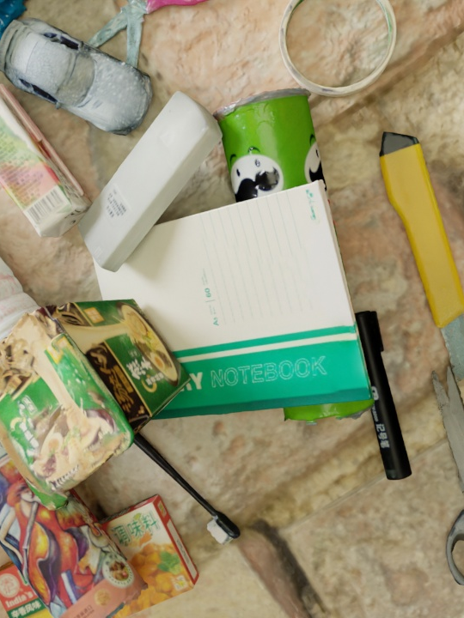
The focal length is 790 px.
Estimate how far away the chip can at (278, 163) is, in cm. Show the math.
Opposite edges: (259, 94), (325, 418)
True size parallel to the image plane ≈ 24.2 cm
Apparent size = sqrt((325 - 259)^2 + (418 - 94)^2) = 331 px
Depth = focal length * true size / apparent size = 790 * 24.2 / 331 = 57.8 cm
